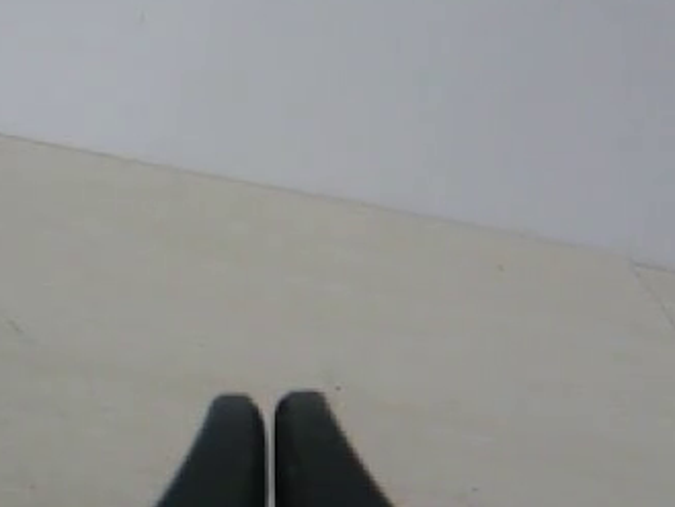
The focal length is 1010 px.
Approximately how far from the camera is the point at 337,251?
65.1 centimetres

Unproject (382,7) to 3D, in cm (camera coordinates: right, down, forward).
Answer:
(2.9, -15.8, 64.4)

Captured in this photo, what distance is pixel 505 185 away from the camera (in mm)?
722

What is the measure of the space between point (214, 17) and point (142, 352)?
24.5 centimetres

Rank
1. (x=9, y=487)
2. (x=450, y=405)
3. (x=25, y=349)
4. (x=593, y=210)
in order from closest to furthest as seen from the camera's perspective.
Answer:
(x=9, y=487)
(x=25, y=349)
(x=450, y=405)
(x=593, y=210)

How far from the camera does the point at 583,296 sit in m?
0.69

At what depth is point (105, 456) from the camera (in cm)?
42.7

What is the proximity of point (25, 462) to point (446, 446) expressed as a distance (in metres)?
0.20

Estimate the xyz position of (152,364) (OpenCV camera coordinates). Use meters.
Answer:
(-0.090, 0.054, 0.491)

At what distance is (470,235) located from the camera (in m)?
0.73

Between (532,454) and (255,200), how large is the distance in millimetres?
267

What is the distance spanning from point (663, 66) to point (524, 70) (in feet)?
0.30

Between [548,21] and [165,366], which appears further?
[548,21]

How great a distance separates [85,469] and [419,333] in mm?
230

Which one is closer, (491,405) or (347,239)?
(491,405)

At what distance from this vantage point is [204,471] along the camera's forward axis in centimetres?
9.7

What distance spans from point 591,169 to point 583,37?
9.9 cm

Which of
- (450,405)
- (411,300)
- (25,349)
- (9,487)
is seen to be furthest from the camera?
(411,300)

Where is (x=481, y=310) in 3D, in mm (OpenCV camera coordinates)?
(88, 35, 631)

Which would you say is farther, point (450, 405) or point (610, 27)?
point (610, 27)

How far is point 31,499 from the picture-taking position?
1.295 ft

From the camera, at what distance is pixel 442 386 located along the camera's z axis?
1.787 feet

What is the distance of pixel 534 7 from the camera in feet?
2.14
